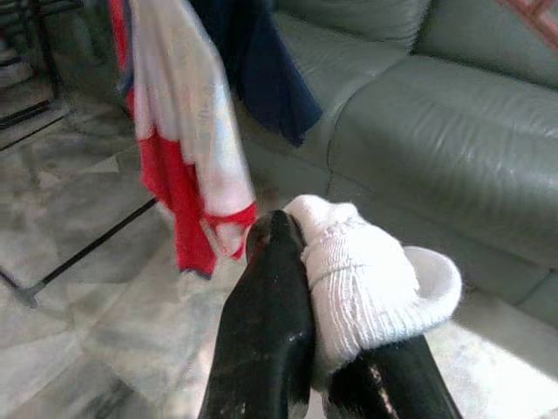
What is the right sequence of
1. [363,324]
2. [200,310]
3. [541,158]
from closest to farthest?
[363,324], [541,158], [200,310]

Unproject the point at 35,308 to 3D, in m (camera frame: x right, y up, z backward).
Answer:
(-0.587, -0.237, -0.835)

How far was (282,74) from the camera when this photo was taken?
455 millimetres

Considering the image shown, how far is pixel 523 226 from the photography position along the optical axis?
25.36 inches

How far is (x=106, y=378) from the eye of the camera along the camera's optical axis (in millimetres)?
741

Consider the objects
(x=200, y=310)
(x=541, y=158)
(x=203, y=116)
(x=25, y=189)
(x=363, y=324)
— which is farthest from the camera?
(x=25, y=189)

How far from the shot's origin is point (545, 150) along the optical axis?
2.200 ft

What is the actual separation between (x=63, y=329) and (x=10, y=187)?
55.2 cm

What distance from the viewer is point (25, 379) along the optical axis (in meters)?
0.74

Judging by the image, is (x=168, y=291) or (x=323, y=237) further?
(x=168, y=291)

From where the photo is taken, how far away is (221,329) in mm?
63

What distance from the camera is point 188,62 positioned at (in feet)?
1.35

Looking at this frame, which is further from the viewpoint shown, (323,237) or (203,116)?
(203,116)

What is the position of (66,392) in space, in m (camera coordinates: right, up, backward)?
(-0.442, -0.377, -0.721)

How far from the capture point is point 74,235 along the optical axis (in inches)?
38.19

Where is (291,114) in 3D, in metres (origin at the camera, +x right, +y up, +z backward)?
(0.013, 0.128, -0.481)

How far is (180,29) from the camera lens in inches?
15.50

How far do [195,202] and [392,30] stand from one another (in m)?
0.81

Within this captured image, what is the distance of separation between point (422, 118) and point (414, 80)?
191 millimetres

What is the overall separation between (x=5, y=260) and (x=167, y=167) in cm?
67.1

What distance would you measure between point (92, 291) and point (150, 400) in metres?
0.31

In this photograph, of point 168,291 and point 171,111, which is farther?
point 168,291

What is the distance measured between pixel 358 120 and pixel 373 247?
28.40 inches
